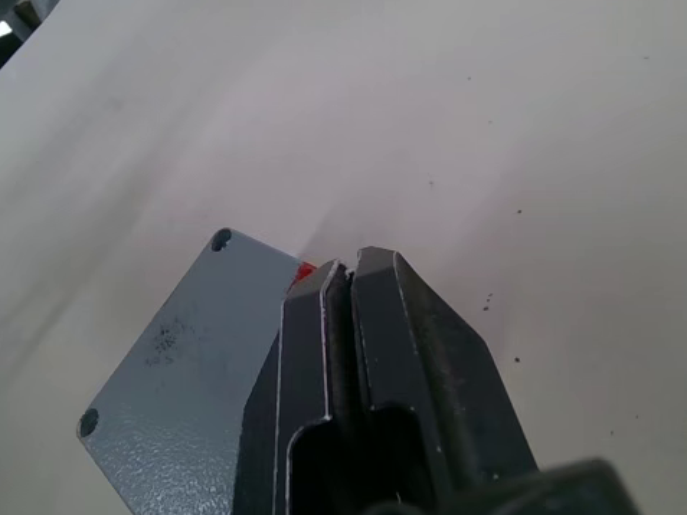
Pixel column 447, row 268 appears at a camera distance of 6.6 inches.
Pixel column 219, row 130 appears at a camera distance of 10.4 inches.
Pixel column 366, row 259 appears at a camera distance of 3.8 inches.
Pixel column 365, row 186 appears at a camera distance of 7.8 inches.
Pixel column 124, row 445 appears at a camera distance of 5.1 inches.
